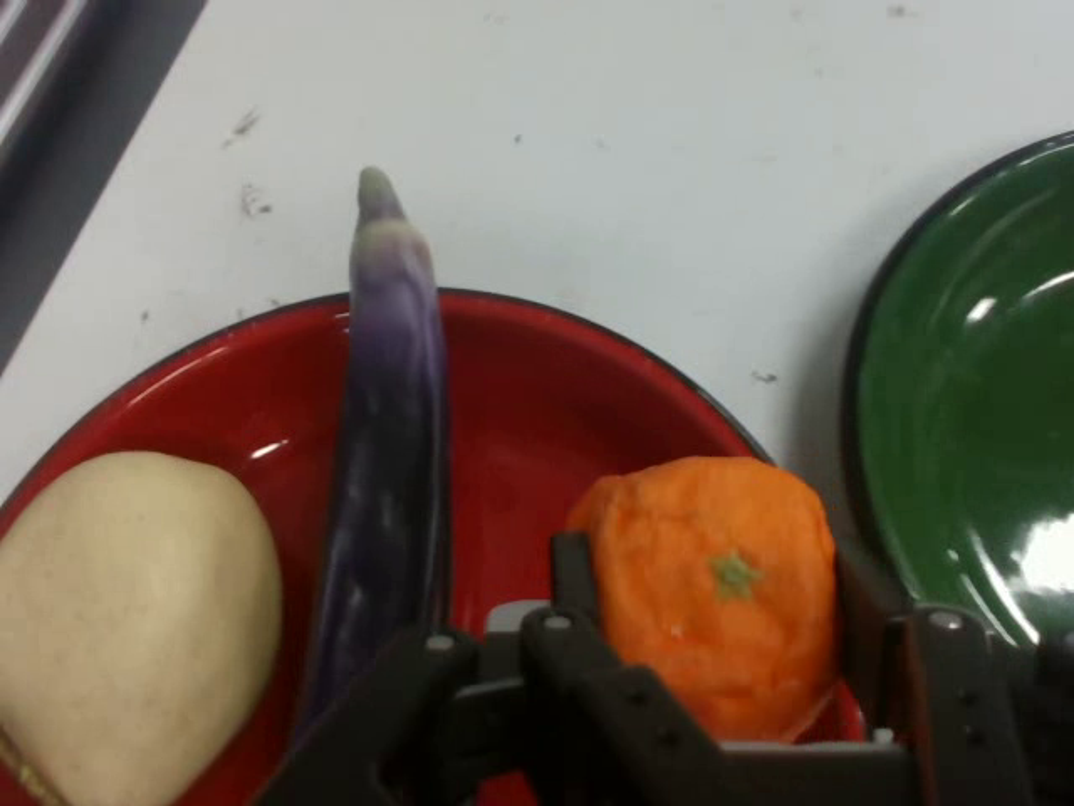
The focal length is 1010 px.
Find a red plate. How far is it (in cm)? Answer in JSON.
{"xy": [554, 388], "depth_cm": 30.0}
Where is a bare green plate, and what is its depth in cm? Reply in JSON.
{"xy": [972, 420], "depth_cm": 30.2}
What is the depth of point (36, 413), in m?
0.333
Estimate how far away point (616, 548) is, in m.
0.168
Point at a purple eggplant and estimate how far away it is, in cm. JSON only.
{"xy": [395, 420], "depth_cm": 26.2}
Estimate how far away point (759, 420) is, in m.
0.312
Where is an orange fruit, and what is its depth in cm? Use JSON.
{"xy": [714, 586], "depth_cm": 16.1}
